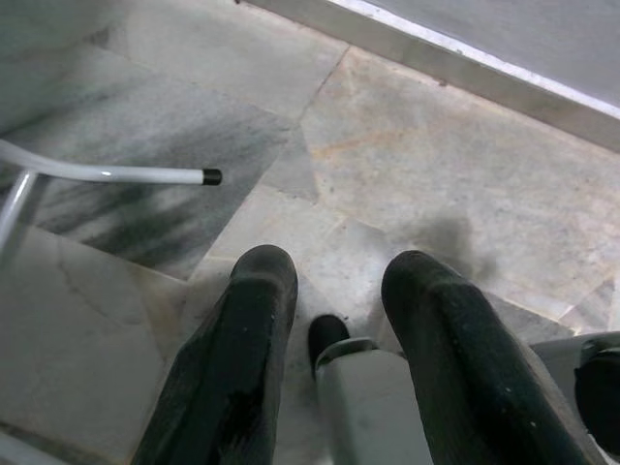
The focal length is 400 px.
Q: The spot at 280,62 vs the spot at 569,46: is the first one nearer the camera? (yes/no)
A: No.
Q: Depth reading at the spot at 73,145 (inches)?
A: Approximately 25.5 inches.
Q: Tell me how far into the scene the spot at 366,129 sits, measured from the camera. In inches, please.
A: Approximately 26.7 inches.
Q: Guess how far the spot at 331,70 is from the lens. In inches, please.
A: Approximately 26.9 inches.
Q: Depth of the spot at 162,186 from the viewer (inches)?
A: Approximately 25.5 inches.
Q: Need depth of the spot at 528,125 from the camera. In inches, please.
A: Approximately 27.6 inches.
